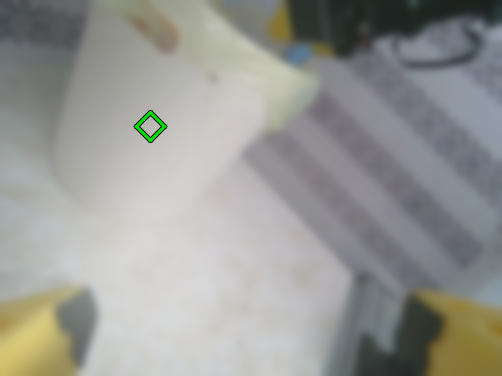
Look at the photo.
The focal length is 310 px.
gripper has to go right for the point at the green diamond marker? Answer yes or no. No
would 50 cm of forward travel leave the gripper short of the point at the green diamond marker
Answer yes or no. No
